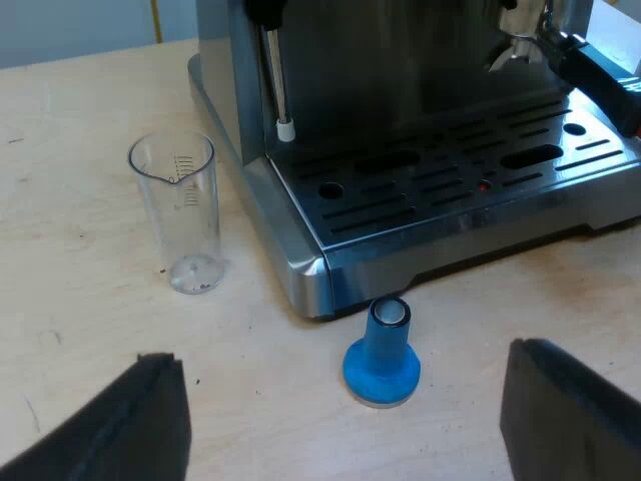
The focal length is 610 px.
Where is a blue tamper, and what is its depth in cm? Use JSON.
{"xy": [382, 356], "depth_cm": 36.7}
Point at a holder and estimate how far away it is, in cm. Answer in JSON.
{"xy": [592, 75], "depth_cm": 37.5}
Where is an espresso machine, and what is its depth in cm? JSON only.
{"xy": [401, 150], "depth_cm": 48.5}
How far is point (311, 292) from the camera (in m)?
0.402
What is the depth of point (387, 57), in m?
0.456
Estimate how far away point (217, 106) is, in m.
0.508
